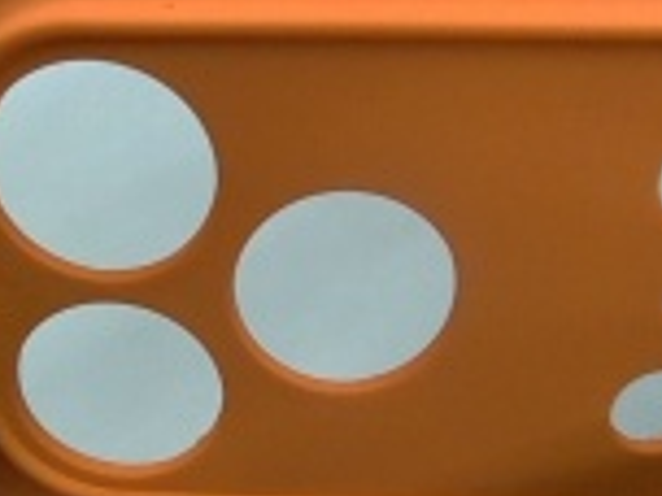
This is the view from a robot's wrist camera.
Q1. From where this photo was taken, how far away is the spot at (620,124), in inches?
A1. Around 2.8 in.

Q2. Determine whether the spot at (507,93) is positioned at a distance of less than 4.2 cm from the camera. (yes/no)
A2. no

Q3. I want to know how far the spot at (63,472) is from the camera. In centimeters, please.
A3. Estimated at 8.3 cm.

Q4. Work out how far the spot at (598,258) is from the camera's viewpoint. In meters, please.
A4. 0.076 m or so.

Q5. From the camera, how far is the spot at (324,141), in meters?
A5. About 0.071 m from the camera.

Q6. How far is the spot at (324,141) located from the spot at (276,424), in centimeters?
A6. It's about 2.6 cm.

